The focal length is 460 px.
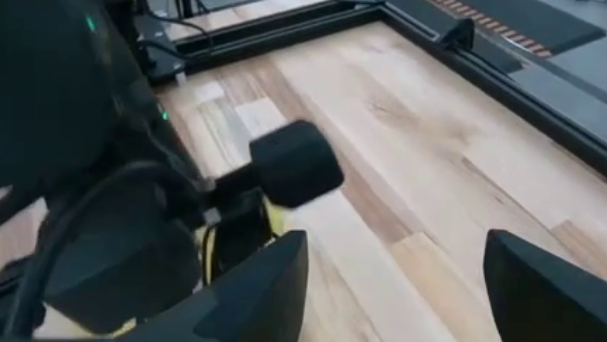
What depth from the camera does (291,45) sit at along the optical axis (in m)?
0.66

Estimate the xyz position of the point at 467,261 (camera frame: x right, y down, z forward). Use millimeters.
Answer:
(134, 73, 357)

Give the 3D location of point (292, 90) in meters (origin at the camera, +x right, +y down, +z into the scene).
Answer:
(-0.011, -0.099, 0.572)

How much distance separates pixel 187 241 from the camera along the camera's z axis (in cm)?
18.2

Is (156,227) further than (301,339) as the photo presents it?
No

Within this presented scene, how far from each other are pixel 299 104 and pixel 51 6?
427 mm

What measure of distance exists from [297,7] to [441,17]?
210.3 cm

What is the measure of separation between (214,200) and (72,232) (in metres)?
0.07

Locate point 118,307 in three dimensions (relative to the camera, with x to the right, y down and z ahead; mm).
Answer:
(-71, 53, 184)

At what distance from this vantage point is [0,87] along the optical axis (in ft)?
0.41

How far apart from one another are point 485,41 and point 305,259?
8.211 ft

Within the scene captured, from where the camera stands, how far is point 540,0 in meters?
2.62

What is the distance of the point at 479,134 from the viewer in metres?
0.47

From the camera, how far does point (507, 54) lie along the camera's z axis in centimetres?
220.5

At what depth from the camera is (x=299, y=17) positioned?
69.1cm

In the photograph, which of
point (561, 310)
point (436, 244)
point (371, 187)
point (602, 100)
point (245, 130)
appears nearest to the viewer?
point (561, 310)

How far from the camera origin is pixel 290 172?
0.718 ft

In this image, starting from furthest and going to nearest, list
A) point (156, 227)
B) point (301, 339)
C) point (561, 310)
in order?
point (301, 339)
point (156, 227)
point (561, 310)

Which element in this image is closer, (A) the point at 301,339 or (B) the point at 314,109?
(A) the point at 301,339

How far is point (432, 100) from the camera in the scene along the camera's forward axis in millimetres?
526

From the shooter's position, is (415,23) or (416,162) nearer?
(416,162)

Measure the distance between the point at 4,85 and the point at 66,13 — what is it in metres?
0.02

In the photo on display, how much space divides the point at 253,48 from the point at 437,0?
2.44 meters
